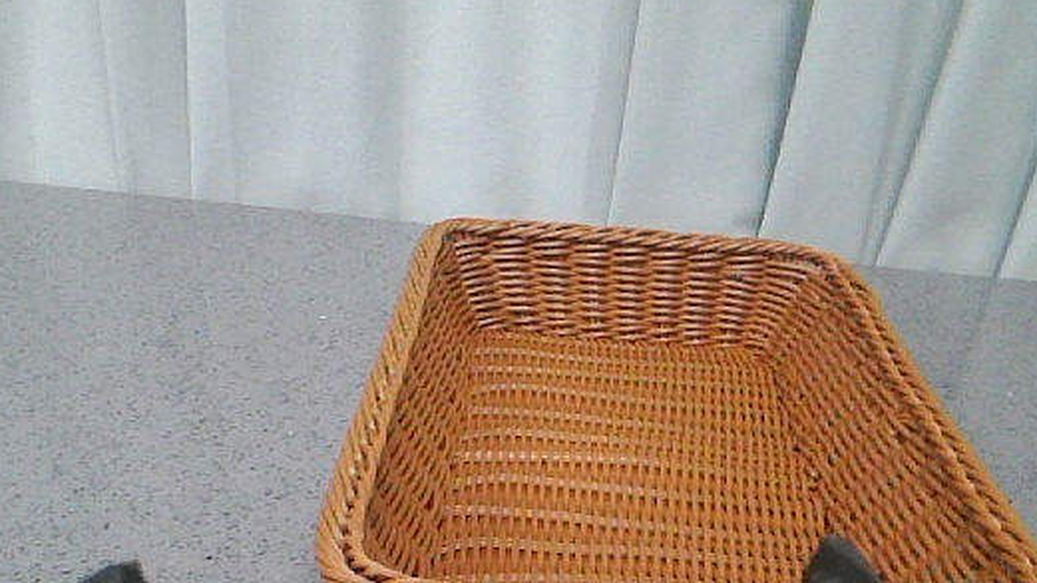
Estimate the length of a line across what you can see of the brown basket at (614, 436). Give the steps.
Actual span ≈ 24.3 cm
Opposite edges: (343, 450), (1000, 492)
Span in pixels = √((1000 - 343)² + (492 - 450)²) = 658 px
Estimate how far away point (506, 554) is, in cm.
39.8
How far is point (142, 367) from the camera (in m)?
0.523
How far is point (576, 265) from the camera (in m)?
0.567
